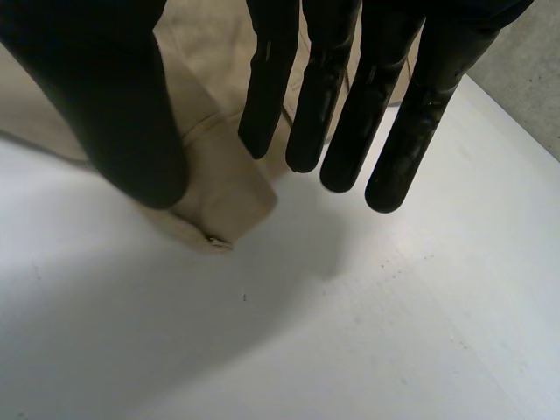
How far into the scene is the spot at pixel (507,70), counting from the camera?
584 millimetres
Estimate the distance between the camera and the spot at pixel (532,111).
568 millimetres
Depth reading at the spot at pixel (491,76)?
603 millimetres
